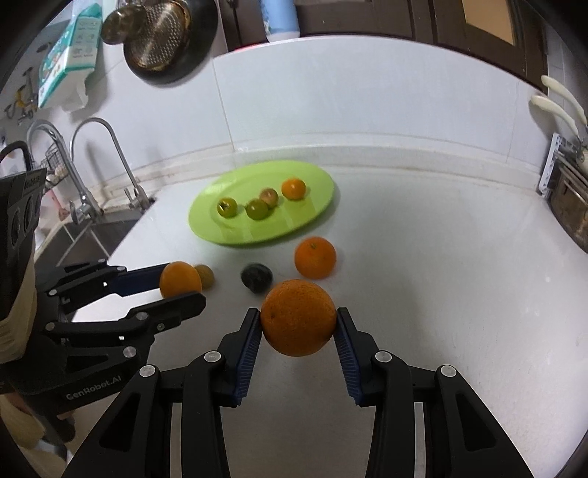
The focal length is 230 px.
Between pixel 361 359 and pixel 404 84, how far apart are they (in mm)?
403

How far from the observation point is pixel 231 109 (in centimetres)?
34.8

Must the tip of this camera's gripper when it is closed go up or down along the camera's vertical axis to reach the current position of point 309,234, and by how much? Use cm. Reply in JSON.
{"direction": "up", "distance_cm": 5.8}

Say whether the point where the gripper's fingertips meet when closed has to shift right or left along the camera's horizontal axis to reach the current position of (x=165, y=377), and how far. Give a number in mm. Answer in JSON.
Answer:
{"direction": "left", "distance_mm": 49}

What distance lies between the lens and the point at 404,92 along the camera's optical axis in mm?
276

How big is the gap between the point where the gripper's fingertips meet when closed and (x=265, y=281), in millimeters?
83

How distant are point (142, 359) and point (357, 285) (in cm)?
18.7

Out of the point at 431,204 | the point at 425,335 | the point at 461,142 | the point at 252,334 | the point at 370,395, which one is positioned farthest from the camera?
the point at 461,142

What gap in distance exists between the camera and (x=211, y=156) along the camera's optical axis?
41.8 cm

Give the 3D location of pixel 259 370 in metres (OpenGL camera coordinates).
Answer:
(-0.030, -0.095, -0.163)

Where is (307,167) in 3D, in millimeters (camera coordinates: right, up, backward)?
(16, 143, -360)

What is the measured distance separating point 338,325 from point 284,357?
0.292 ft

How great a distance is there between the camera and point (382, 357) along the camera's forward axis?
7.2 centimetres

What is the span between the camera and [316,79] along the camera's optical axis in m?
0.291

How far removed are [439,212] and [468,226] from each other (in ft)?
0.160

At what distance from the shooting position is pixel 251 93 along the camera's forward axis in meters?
0.322

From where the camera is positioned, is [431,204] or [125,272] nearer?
[125,272]

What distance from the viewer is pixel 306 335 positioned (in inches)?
3.88

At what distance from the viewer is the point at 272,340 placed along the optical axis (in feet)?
0.343

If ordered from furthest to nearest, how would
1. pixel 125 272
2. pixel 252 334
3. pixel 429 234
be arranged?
pixel 429 234 > pixel 125 272 > pixel 252 334

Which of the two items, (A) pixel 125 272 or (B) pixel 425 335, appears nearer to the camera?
(A) pixel 125 272

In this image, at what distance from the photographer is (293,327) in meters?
0.099

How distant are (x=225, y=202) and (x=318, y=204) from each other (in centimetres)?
12.6

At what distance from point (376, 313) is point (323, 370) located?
2.68 inches

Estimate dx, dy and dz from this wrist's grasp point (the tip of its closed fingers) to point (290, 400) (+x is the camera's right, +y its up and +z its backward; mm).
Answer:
(-6, -74, -14)

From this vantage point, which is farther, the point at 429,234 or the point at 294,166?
the point at 294,166

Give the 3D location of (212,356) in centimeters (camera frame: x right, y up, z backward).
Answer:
(-3.1, -3.8, -7.4)
